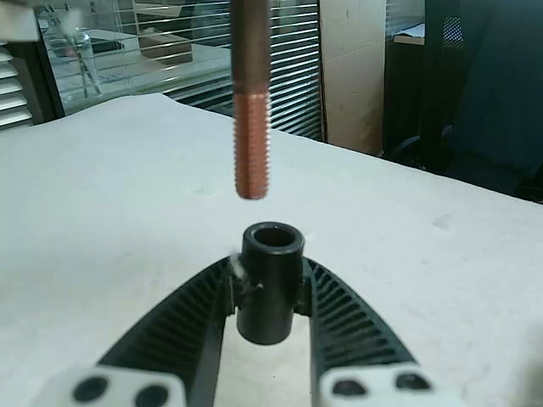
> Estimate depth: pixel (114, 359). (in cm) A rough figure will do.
8 centimeters
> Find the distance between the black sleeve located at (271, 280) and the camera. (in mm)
118 millimeters
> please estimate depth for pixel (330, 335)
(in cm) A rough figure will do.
9 centimeters
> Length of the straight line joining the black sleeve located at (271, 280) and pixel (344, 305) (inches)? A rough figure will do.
1 inch
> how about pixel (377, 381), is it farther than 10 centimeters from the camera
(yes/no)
no
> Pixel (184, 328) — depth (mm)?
95 millimeters
